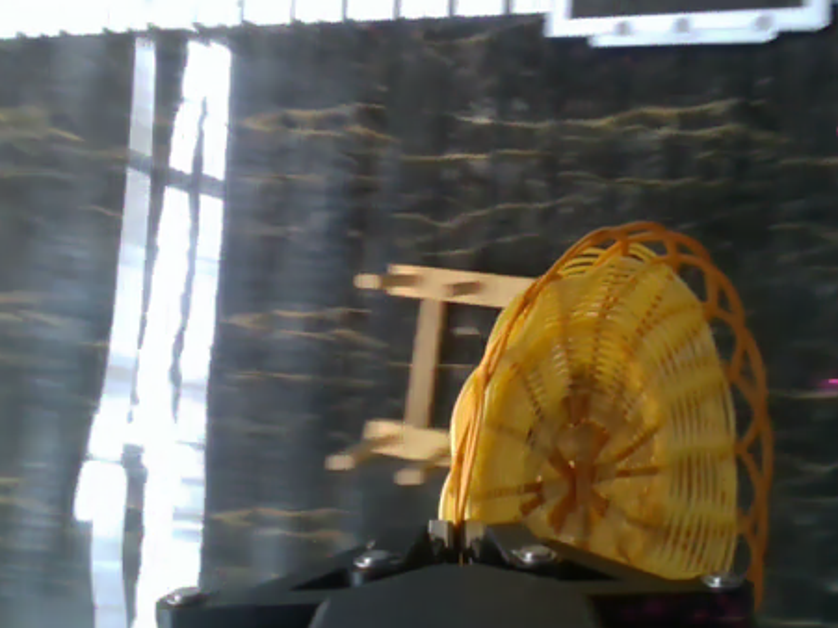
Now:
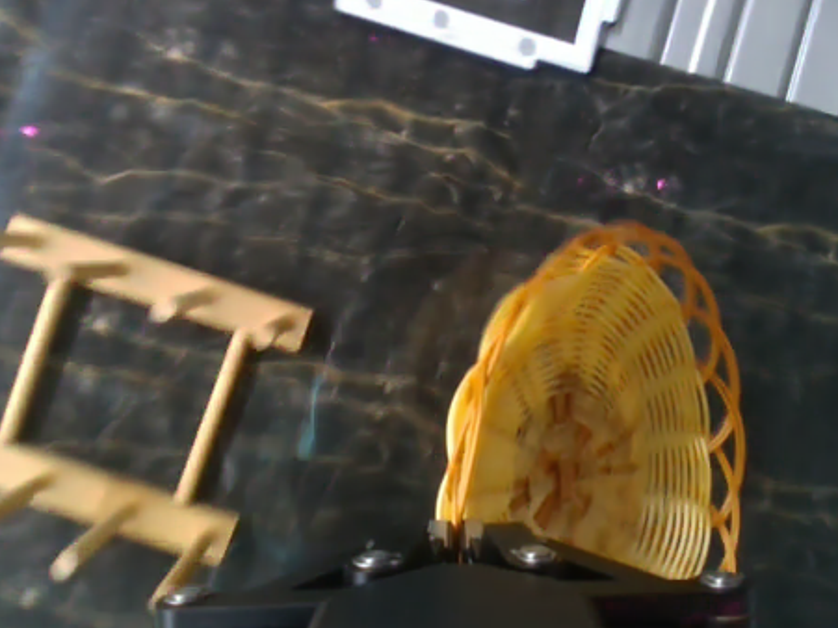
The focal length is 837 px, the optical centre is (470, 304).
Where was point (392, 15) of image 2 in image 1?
[640, 36]
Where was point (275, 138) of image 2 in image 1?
[567, 161]
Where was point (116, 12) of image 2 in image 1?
[433, 99]
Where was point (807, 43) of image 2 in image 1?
out of view
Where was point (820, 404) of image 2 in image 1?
out of view
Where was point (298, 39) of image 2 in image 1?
[568, 78]
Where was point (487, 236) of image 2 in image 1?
[762, 195]
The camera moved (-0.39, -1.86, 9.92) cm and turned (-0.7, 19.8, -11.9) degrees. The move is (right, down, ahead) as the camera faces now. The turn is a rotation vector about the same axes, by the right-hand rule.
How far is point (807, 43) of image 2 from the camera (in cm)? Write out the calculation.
Same point in image 1: out of view, so can't triangulate
Estimated depth ≈ 48.6 cm
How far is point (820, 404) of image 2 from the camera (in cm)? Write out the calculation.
Same point in image 1: out of view, so can't triangulate
Estimated depth ≈ 48.8 cm
